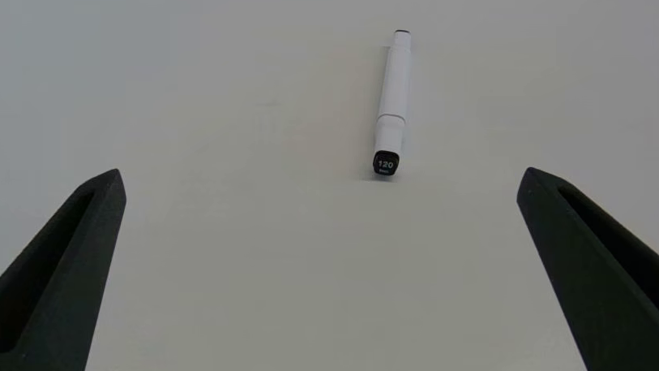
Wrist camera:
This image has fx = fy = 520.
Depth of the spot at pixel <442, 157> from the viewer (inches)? 11.9 in
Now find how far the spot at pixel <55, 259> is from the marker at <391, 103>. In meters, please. 0.253 m
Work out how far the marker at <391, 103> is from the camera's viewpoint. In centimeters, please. 31.8 cm
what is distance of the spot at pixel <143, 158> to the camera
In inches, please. 11.2 in
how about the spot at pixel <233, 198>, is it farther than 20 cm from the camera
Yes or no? yes
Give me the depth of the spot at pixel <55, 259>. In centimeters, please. 8.8 cm
